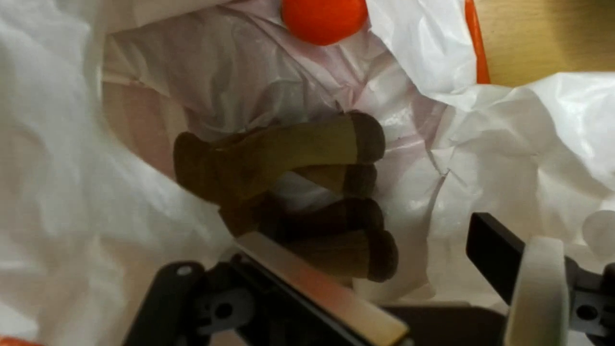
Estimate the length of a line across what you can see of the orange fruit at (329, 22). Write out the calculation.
Real size ≈ 4.1 cm
Edges: (284, 22), (364, 22)
Apparent size = 364 - 284 = 80 px
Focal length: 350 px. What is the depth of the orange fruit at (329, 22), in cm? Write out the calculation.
Distance = focal length · real size / apparent size = 350 · 4.1 / 80 = 17.9 cm
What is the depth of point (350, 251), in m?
0.213
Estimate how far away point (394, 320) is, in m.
0.077
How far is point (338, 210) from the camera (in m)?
0.232
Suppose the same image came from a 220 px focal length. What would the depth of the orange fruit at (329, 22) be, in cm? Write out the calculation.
Distance = focal length · real size / apparent size = 220 · 4.1 / 80 = 11.3 cm
